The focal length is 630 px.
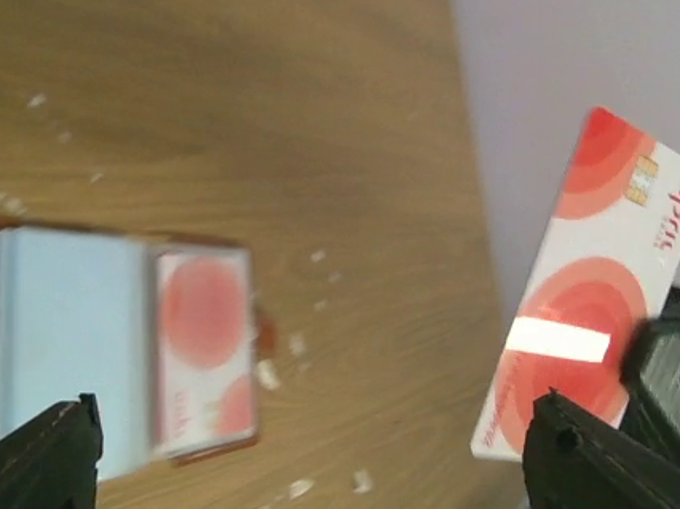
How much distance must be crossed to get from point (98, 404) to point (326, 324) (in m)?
0.182

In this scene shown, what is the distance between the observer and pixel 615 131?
14.7 cm

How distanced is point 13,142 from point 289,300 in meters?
0.185

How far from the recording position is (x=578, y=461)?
0.080m

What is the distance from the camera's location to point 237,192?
1.140 feet

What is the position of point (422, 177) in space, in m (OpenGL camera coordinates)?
(0.074, 0.069, -0.567)

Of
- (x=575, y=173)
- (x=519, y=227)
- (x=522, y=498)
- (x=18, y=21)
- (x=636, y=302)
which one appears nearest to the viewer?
(x=575, y=173)

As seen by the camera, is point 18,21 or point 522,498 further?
point 522,498

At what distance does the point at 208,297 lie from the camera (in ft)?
1.009

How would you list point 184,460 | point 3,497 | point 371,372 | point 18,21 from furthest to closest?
point 371,372 → point 184,460 → point 18,21 → point 3,497

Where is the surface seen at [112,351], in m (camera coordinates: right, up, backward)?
(-0.093, -0.040, -0.255)

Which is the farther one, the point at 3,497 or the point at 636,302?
the point at 636,302

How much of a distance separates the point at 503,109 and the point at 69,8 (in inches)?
22.18

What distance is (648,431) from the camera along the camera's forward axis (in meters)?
0.185

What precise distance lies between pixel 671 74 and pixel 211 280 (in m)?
0.557

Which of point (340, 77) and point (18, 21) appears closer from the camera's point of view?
point (18, 21)

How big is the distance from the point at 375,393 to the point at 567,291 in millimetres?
309

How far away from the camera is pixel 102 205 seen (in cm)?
26.9

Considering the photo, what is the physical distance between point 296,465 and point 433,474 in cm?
18.4

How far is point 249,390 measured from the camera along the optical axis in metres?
0.321

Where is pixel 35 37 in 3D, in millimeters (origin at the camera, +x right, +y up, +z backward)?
(-127, 90, -248)

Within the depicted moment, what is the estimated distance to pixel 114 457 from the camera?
9.89 inches

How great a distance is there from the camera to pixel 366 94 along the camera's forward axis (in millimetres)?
496
